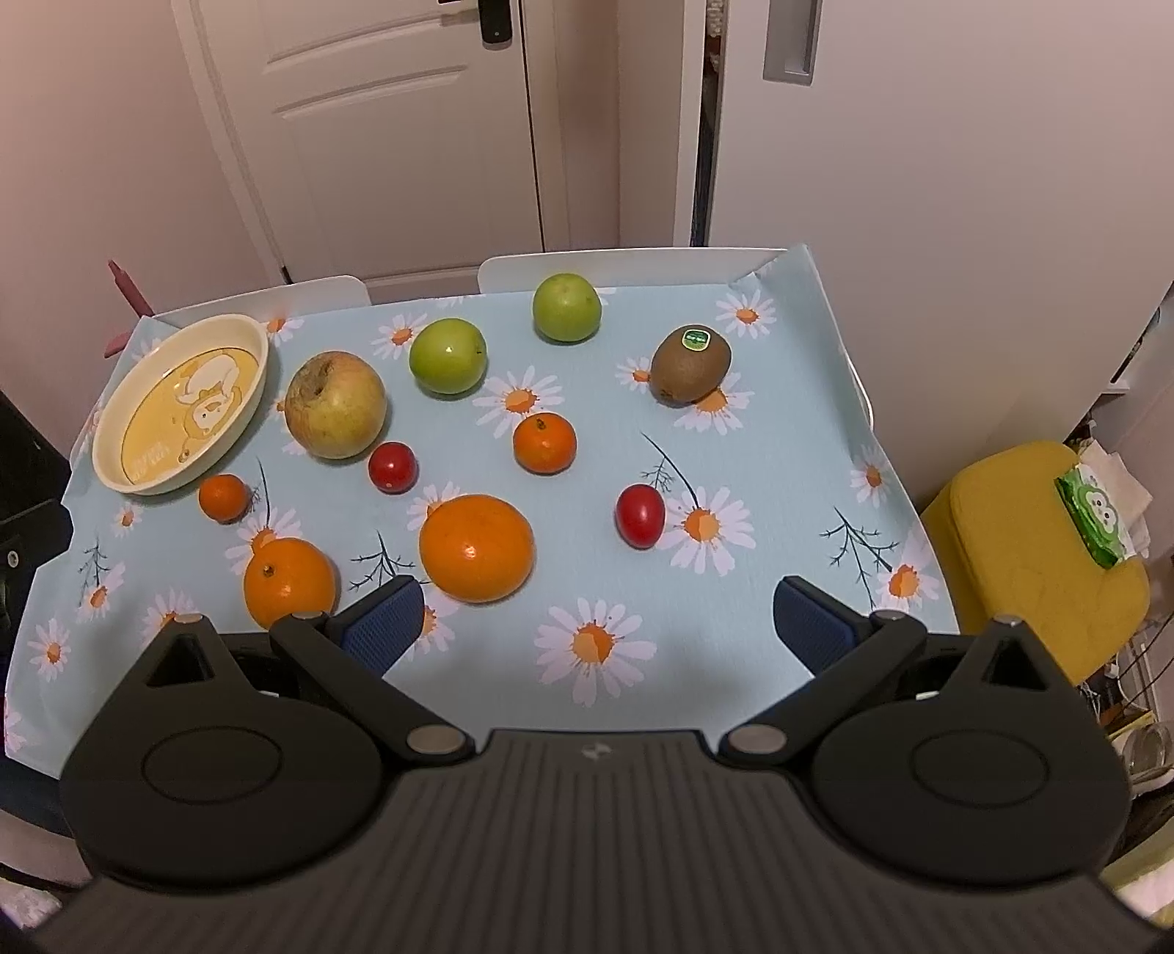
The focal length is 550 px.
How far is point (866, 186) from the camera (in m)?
0.450
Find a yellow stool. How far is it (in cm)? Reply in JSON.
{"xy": [1028, 544], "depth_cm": 62.4}
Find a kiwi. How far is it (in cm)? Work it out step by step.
Location: (690, 365)
Endpoints: (666, 404), (711, 329)
Span in pixels = √((711 - 666)² + (404 - 329)²) = 87 px
Physical span ≈ 6.2 cm
Depth = focal length × physical span / span in pixels = 550 × 6.2 / 87 = 39.2 cm
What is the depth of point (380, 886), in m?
0.033
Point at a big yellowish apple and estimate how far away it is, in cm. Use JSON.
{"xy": [335, 404], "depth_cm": 31.9}
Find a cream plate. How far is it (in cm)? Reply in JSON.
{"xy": [252, 345], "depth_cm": 41.7}
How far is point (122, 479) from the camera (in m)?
0.336
